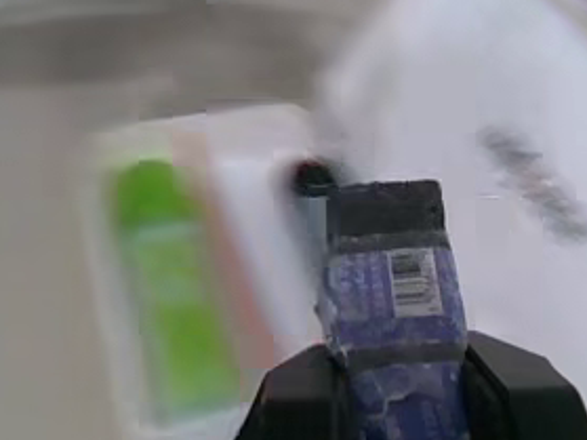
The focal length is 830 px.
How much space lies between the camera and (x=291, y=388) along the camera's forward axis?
0.262 feet

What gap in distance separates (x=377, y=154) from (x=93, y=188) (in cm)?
10.4

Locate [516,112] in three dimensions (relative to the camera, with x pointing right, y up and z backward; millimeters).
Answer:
(66, 32, -244)

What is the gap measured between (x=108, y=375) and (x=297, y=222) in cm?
8.4

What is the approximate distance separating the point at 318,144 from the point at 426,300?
22.3 cm

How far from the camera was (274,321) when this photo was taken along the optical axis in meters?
0.250

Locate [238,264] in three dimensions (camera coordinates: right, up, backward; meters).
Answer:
(-0.017, -0.015, -0.271)

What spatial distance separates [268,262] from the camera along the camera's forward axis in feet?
0.886

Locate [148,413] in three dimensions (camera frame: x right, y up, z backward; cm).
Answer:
(-4.0, -5.4, -22.8)

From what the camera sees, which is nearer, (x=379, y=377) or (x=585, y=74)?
(x=379, y=377)

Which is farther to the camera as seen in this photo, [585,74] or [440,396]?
[585,74]

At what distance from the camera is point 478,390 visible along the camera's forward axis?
3.11 inches

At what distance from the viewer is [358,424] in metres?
0.082

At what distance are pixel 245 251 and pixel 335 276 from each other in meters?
0.182

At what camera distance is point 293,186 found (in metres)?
0.292

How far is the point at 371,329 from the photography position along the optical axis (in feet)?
0.289

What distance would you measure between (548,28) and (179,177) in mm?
138

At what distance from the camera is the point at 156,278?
0.879ft

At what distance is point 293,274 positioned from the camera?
10.42 inches
